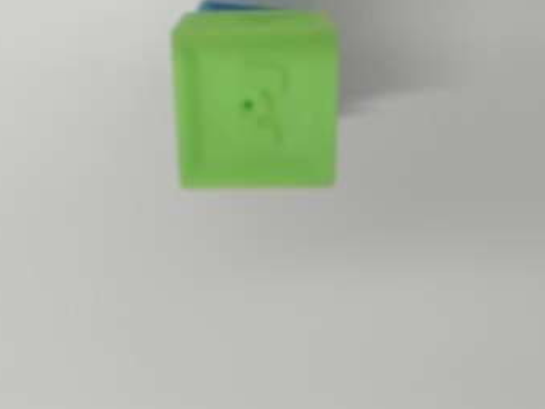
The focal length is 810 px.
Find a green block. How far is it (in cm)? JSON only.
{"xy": [253, 71], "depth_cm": 26.7}
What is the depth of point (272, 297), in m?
0.40
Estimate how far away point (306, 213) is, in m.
0.39
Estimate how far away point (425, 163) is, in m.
0.38
